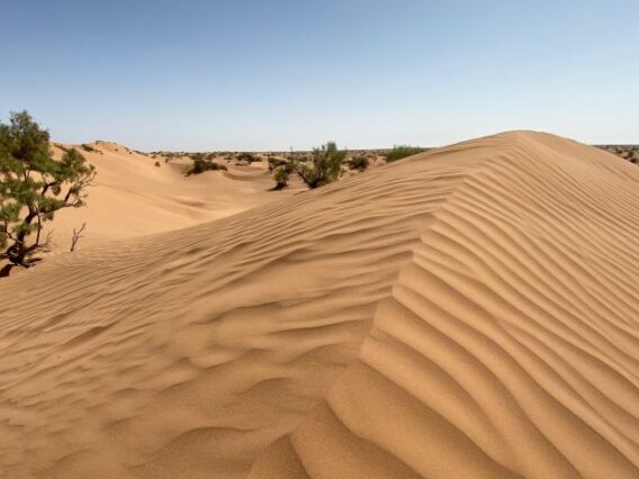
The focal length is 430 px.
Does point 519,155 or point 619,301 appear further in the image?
point 519,155

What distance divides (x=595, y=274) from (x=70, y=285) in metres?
5.21

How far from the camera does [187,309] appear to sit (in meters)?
2.54

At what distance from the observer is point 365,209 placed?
11.6 ft

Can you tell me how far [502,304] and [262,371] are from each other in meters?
1.31

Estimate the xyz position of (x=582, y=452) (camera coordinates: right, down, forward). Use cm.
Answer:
(91, 75, 152)

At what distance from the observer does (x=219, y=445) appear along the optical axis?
1351 mm

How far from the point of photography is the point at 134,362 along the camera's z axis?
6.84 ft

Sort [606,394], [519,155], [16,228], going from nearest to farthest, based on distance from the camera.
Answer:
[606,394] → [519,155] → [16,228]

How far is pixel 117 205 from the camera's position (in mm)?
15937

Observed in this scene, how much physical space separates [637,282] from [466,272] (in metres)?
1.77

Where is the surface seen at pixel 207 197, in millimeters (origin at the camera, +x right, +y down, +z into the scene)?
(-6654, -2450, 25272)

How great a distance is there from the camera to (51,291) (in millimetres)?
4891

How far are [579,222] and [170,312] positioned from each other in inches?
149

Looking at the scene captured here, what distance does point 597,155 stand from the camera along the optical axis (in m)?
9.22

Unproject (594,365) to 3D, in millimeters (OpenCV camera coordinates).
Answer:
(1275, 595, 2064)

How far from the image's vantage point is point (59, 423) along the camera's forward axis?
1779 mm

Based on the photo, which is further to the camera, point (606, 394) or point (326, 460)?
point (606, 394)

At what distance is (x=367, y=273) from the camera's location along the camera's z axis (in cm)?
228

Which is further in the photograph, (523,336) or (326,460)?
(523,336)

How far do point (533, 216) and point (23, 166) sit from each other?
10.7 m

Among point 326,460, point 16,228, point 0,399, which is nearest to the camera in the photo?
point 326,460

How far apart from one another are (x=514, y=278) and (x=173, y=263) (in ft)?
9.40
